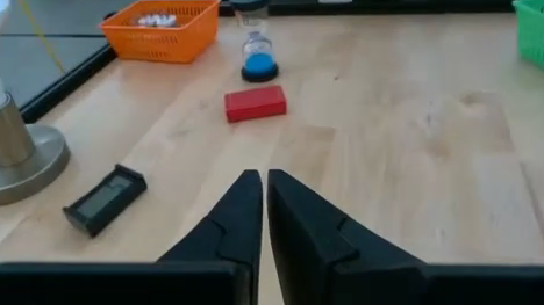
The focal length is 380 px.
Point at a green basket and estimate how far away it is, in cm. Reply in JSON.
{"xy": [543, 29], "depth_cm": 35.5}
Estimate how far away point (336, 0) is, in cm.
56.5
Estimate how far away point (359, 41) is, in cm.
48.9
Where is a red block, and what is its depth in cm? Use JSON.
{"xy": [257, 102], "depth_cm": 38.1}
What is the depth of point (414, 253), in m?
0.237
